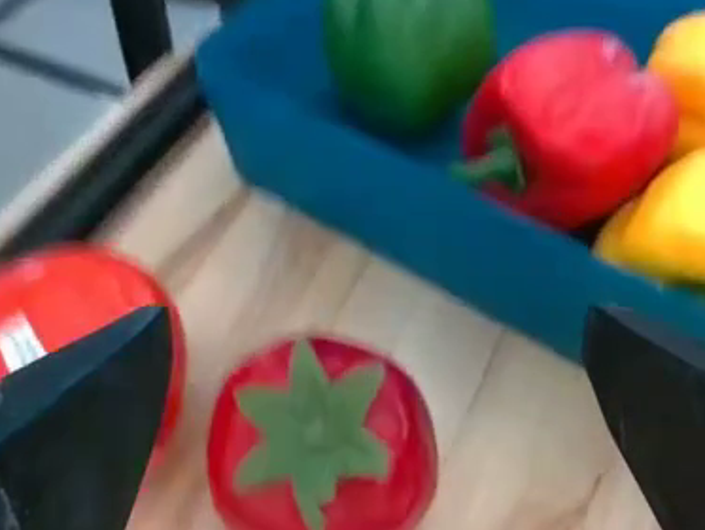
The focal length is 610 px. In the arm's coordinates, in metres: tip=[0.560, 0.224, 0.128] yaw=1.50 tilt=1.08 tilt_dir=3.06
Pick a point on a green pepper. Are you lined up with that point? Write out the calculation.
Green pepper: pixel (411, 27)
Where the gripper would land if lowered vertically: (359, 453)
Gap right in the image: about 0.029 m
Gap up in the image: about 0.177 m
Image right, in the arm's axes = (cos(yaw), sin(yaw)) = (cos(1.50), sin(1.50)) = (0.071, 0.997)
Image up, in the arm's axes = (-sin(yaw), cos(yaw)) = (-0.997, 0.071)
Move = gap right * image right + gap up * image up = 0.029 * (0.071, 0.997) + 0.177 * (-0.997, 0.071) = (-0.174, 0.041) m
Target = tip + move = (0.560, 0.224) + (-0.174, 0.041) = (0.386, 0.265) m
Length of the move = sqrt((-0.174)^2 + 0.041^2) = 0.179 m
Lined up (within 0.02 m)? 0.179 >= 0.02, so no
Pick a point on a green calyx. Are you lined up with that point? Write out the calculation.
Green calyx: pixel (318, 449)
Where the gripper would land if lowered vertically: (359, 453)
Gap right in the image: about -0.010 m
Gap up in the image: about 0.001 m
Image right, in the arm's axes = (cos(yaw), sin(yaw)) = (cos(1.50), sin(1.50)) = (0.071, 0.997)
Image up, in the arm's axes = (-sin(yaw), cos(yaw)) = (-0.997, 0.071)
Move = gap right * image right + gap up * image up = -0.010 * (0.071, 0.997) + 0.001 * (-0.997, 0.071) = (-0.002, -0.010) m
Target = tip + move = (0.560, 0.224) + (-0.002, -0.010) = (0.558, 0.214) m
Length of the move = sqrt((-0.002)^2 + (-0.010)^2) = 0.010 m
Lined up (within 0.02 m)? 0.010 < 0.02, so yes
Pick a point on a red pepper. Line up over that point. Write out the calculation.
Red pepper: pixel (569, 125)
Where the gripper would land if lowered vertically: (359, 453)
Gap right in the image: about 0.080 m
Gap up in the image: about 0.116 m
Image right, in the arm's axes = (cos(yaw), sin(yaw)) = (cos(1.50), sin(1.50)) = (0.071, 0.997)
Image up, in the arm's axes = (-sin(yaw), cos(yaw)) = (-0.997, 0.071)
Move = gap right * image right + gap up * image up = 0.080 * (0.071, 0.997) + 0.116 * (-0.997, 0.071) = (-0.110, 0.088) m
Target = tip + move = (0.560, 0.224) + (-0.110, 0.088) = (0.450, 0.312) m
Length of the move = sqrt((-0.110)^2 + 0.088^2) = 0.141 m
Lined up before the move (within 0.02 m)? 0.141 >= 0.02, so no
